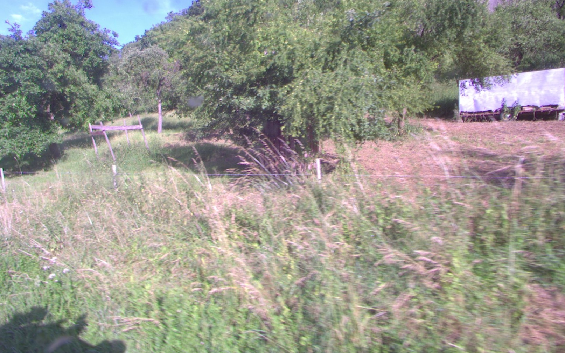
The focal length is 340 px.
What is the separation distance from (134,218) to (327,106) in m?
4.13

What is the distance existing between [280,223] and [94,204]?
4.32m

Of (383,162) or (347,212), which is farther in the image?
(383,162)

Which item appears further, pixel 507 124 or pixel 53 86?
pixel 507 124

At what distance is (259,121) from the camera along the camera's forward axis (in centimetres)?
1024

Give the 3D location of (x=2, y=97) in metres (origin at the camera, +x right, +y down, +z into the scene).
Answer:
(-13.05, -3.53, 15.81)

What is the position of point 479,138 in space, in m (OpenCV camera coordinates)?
(8.49, -1.57, 14.89)

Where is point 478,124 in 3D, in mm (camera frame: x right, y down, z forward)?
(10460, -2677, 18473)

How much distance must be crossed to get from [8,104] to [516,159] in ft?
64.9

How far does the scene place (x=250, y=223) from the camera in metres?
4.86

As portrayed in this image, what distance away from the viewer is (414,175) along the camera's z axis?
1024 cm

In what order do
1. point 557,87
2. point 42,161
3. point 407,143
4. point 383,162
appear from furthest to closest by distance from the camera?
1. point 42,161
2. point 557,87
3. point 407,143
4. point 383,162

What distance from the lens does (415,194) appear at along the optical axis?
328 inches

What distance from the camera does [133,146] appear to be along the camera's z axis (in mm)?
15534

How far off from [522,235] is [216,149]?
1370 centimetres

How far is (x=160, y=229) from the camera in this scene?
5.64 metres

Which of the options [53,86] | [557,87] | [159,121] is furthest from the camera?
[159,121]

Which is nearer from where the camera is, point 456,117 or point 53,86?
point 53,86

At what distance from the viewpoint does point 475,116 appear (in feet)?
64.0

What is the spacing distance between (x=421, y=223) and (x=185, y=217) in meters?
3.81

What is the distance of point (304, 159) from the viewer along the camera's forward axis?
897 cm

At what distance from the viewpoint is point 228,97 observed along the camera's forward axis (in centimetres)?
918

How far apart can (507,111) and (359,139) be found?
13.9m
